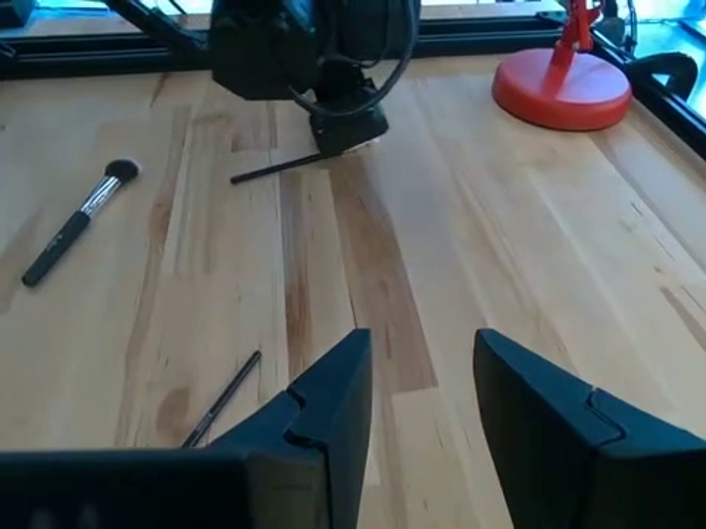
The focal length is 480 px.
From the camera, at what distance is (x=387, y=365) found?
0.30 m

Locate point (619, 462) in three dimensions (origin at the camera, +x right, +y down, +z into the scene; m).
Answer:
(0.031, 0.023, 0.052)

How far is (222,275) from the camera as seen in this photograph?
351 mm

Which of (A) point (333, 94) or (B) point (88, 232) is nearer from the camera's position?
(A) point (333, 94)

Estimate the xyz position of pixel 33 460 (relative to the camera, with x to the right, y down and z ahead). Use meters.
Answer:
(-0.023, 0.014, 0.036)

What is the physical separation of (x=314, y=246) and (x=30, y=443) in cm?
20.9

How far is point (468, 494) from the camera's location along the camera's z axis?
0.24m

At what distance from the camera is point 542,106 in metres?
0.47

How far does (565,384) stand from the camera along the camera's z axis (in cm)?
7.5

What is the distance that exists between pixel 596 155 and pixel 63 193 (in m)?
0.48

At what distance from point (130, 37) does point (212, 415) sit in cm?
52.2

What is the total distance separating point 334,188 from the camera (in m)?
0.42

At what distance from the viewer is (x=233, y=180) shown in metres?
0.42

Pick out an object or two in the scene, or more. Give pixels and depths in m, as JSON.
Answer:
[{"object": "thin dark brush", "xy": [291, 162], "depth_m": 0.440}]

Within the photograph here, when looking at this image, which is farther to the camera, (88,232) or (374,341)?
(88,232)

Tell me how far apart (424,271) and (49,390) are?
0.814ft

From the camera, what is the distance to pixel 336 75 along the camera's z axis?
0.36 m

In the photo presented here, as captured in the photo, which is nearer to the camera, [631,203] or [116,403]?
[116,403]
